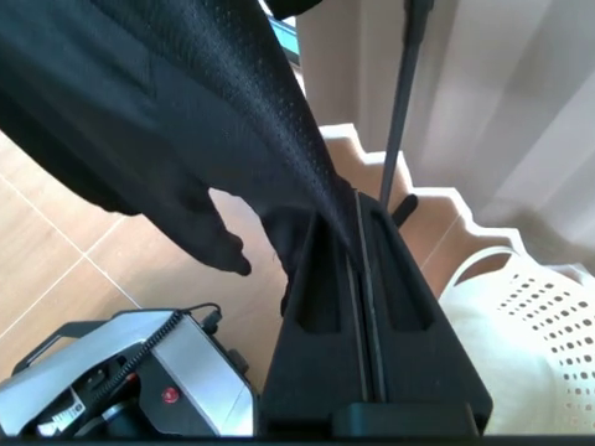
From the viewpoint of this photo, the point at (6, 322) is 116 centimetres away.
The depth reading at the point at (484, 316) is 97 centimetres.
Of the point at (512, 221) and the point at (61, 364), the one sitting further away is the point at (512, 221).
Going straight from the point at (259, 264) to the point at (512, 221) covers 70 centimetres.
